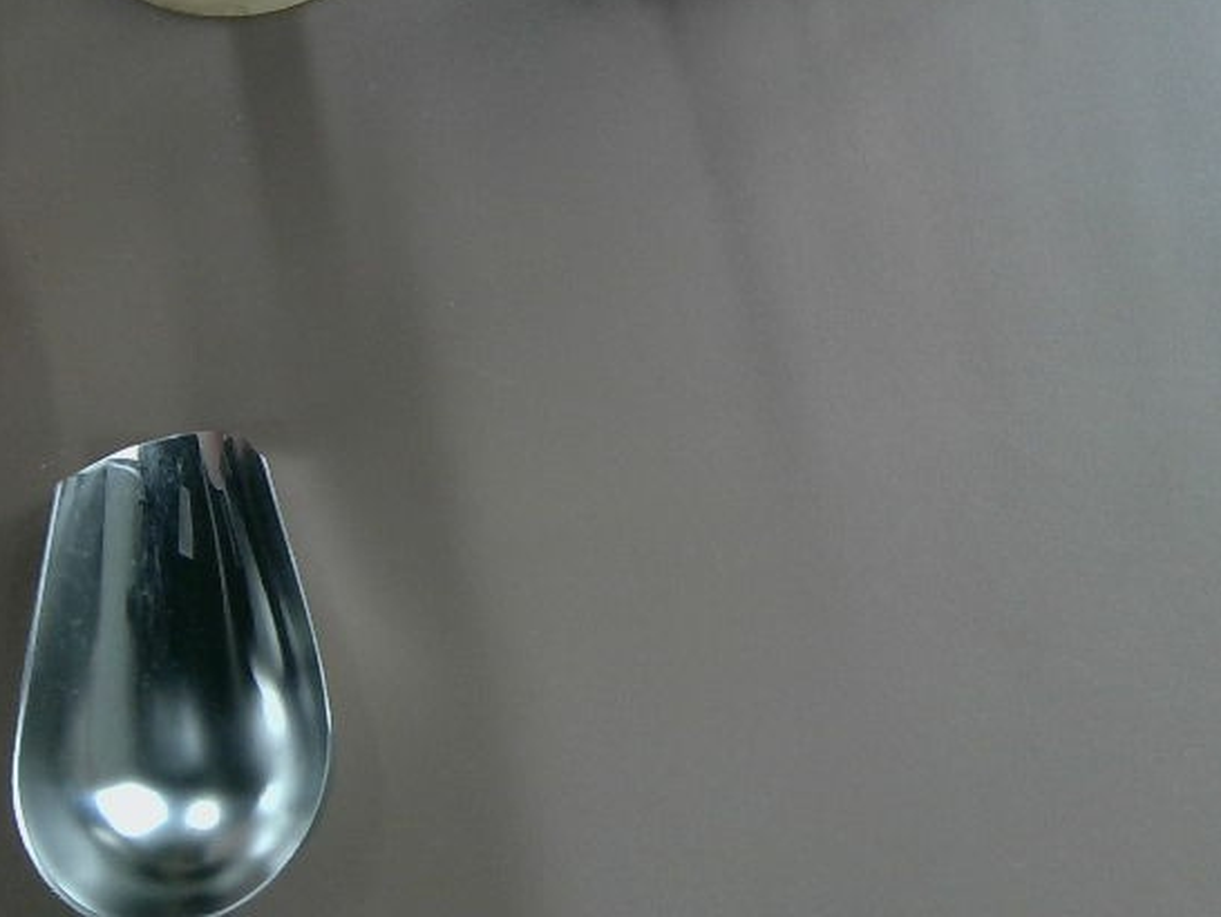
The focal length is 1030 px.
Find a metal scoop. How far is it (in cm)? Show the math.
Location: (173, 732)
Edge pixels: (25, 674), (320, 674)
Size in the image = 320 - 25 = 295 px
Physical size: about 9.3 cm
Depth = focal length * physical size / size in the image = 1030 * 9.3 / 295 = 32.5 cm
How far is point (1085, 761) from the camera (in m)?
0.342
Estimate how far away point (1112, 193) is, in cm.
35.4
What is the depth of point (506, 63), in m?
0.363
